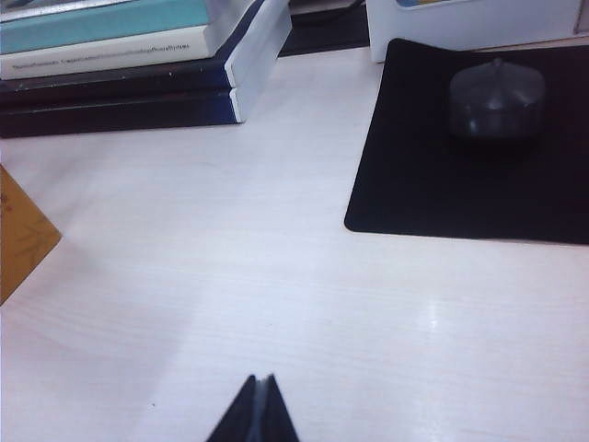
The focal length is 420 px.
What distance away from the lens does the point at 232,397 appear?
0.20 metres

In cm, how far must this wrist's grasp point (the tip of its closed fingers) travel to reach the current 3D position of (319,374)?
11.3

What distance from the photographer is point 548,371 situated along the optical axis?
0.18 m

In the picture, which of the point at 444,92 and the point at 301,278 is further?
the point at 444,92

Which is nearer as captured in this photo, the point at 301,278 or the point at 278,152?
the point at 301,278

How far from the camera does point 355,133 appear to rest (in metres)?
0.33

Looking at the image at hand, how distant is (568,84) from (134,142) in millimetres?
368

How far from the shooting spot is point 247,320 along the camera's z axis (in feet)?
0.76

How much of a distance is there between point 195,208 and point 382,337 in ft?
0.55

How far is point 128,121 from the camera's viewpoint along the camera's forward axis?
407 millimetres

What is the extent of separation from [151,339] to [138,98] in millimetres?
251

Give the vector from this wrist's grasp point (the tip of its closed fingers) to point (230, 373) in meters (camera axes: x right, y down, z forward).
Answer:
(-0.026, 0.040, 0.115)

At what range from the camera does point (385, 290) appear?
0.23m

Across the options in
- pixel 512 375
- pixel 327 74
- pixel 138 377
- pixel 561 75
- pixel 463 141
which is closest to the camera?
pixel 512 375

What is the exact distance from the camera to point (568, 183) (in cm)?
24.9

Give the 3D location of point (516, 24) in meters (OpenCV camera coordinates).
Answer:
(0.185, -0.167, 0.359)

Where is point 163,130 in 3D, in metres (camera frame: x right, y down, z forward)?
(-0.130, -0.085, 0.401)

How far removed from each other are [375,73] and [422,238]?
0.21 metres

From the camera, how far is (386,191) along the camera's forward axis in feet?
0.91

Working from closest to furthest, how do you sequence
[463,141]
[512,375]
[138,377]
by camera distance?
[512,375] → [138,377] → [463,141]

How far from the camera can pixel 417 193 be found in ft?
0.88

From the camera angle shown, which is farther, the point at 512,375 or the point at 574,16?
the point at 574,16

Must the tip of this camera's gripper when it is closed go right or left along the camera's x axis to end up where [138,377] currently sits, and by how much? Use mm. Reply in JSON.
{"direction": "left", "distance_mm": 75}

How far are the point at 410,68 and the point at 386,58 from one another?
2.5cm

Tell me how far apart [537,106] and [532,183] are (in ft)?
0.17

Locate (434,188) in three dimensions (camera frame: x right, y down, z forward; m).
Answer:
(0.087, -0.020, 0.269)

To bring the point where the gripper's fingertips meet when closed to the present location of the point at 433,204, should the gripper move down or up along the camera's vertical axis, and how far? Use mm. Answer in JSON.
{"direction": "up", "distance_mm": 46}
